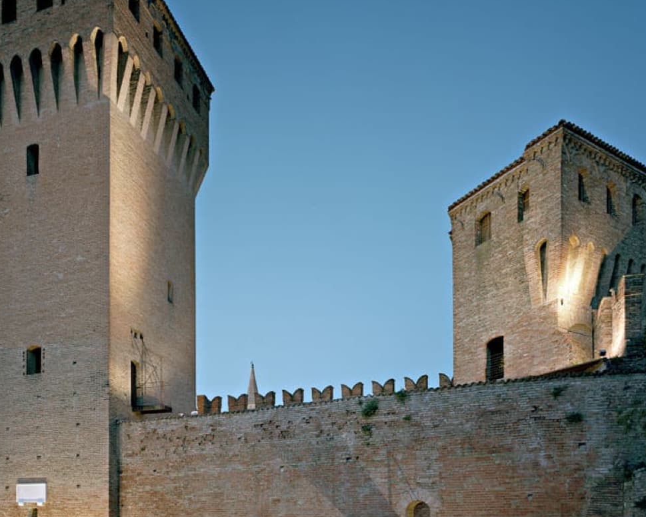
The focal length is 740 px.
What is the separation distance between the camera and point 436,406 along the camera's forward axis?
14257 millimetres

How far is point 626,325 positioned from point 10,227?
15091 millimetres

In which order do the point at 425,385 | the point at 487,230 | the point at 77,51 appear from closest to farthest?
the point at 425,385 → the point at 77,51 → the point at 487,230

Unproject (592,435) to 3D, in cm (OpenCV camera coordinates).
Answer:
(456, 303, 1288)

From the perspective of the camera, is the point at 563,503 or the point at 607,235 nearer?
the point at 563,503

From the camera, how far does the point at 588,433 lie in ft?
42.4

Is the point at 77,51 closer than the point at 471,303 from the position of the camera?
Yes

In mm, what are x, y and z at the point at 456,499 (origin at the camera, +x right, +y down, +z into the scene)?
(2443, 4465, 13708)

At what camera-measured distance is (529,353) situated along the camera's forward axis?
67.4 ft

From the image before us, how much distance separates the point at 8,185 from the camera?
18918 mm

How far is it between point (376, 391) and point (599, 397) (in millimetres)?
4482

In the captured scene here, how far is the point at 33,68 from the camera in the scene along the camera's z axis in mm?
18974

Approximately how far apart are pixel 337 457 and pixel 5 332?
9.20 metres

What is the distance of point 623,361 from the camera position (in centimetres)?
1504

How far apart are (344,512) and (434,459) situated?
7.19 ft

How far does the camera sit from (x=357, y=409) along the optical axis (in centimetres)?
1504

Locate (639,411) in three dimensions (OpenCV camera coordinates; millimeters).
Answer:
(5243, 2555, 12673)

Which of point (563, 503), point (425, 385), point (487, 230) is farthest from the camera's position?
point (487, 230)

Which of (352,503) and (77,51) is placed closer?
(352,503)

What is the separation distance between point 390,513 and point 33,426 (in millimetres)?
8938

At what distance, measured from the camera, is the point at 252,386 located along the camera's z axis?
1076 inches

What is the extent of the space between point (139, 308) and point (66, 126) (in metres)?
5.03

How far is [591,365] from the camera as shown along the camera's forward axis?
1619 cm
